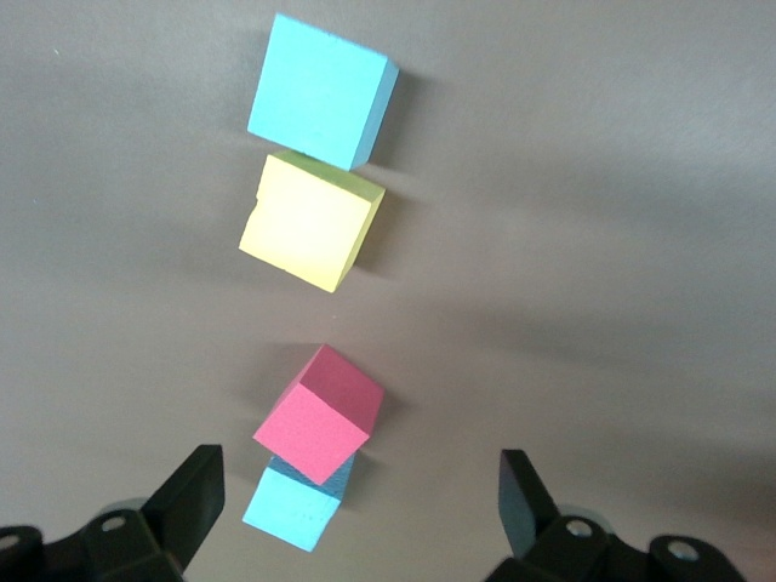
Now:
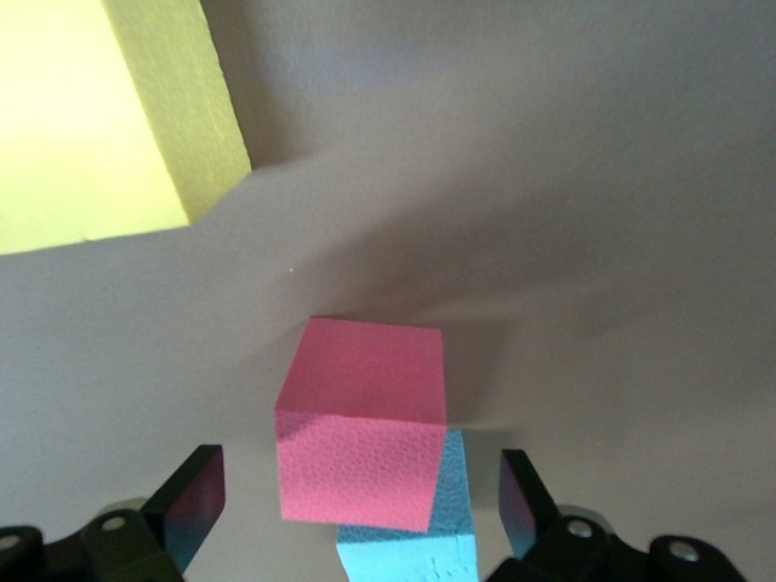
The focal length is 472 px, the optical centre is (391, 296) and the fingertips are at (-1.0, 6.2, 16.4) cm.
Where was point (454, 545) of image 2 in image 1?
[325, 502]
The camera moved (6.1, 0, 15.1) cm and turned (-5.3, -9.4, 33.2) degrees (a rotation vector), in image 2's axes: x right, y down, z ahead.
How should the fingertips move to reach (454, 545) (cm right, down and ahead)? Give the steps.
Match in image 1: (325, 502)
Lens distortion: small
Corrected for the turn = (325, 502) rotated by (5.3, 9.4, -33.2) degrees = (508, 437)
Disparity in y = 437 - 545 = -108 px
Pixels from centre = 437 - 296 = 141 px
Depth = (focal length * move down - pixels from centre * move ahead) / disparity = (472 * 0 - 141 * 15.1) / (-108) = (0 - 2129.1) / (-108) = -2129.1 / (-108) = 19.7 cm
Right of the camera = (x - centre x) * depth / focal length = (454 - 391) * 19.7 / 472 = 2.6 cm
Down from the camera = (y - centre y) * depth / focal length = (545 - 296) * 19.7 / 472 = 10.4 cm
From the fingertips = (right, down, depth) - fingertips = (2.6, 10.4, 19.7) - (-1.0, 6.2, 16.4) = (3.6, 4.2, 3.3) cm
Between the fingers? no
